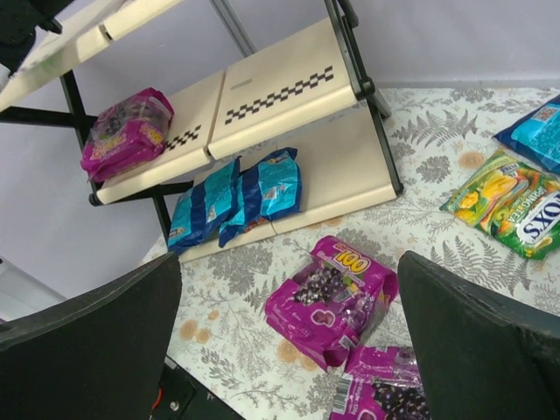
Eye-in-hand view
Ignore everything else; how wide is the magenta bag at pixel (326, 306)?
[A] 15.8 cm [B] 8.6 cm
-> [A]
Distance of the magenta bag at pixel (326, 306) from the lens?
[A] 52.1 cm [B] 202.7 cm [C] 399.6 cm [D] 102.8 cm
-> [A]
